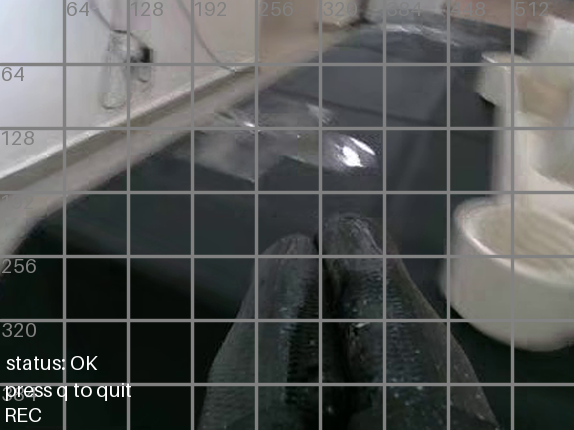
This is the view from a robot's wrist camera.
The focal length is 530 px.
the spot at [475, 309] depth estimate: 26.7 centimetres
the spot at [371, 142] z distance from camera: 47.6 centimetres
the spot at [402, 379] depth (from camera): 6.1 centimetres
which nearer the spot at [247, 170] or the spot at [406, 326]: the spot at [406, 326]
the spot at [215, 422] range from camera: 6.3 centimetres
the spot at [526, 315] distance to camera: 25.4 centimetres
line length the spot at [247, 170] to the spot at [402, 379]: 35.5 centimetres
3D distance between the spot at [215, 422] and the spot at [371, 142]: 43.1 centimetres
